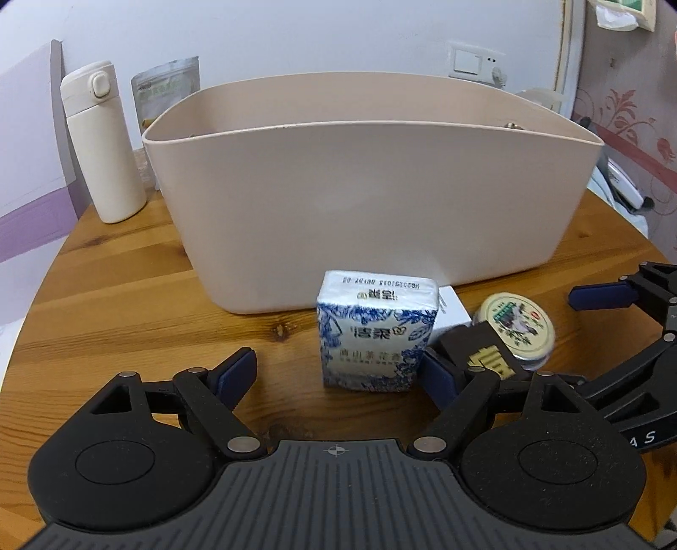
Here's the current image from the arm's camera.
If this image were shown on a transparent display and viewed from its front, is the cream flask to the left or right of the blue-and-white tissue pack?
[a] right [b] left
b

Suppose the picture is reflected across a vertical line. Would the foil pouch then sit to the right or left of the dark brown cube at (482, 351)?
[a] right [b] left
a

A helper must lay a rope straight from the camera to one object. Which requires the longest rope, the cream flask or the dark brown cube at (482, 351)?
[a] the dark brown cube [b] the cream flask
b

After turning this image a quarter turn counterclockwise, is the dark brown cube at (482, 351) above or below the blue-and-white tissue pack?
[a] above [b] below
a

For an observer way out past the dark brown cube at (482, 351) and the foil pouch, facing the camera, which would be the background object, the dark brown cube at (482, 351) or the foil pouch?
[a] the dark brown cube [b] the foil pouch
a

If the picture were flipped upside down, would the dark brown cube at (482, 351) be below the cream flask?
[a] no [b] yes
a

